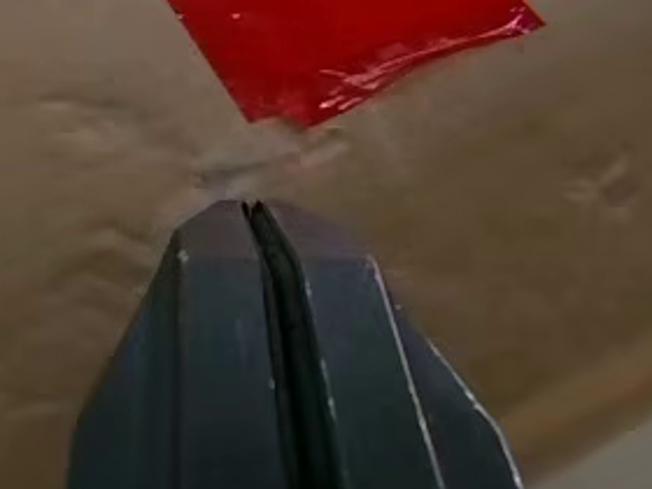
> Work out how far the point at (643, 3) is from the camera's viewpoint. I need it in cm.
13.4
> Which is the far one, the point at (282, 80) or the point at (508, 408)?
point at (282, 80)
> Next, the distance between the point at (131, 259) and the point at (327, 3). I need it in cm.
4.9
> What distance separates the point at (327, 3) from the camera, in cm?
12.8
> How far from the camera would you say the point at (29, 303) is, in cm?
9.7
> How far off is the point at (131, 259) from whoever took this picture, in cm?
10.2
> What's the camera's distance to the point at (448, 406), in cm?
6.7
